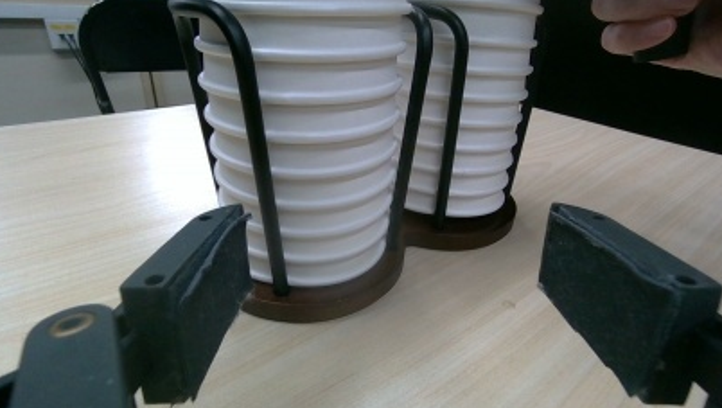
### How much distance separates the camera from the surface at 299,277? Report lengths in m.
0.178 meters.

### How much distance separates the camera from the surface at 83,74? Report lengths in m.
1.231 meters.

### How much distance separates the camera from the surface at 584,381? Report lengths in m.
0.158 meters.

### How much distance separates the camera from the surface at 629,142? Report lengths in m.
0.425 meters.

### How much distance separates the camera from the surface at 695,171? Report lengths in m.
0.362 meters.

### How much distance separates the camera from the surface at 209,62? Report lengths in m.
0.145 meters.

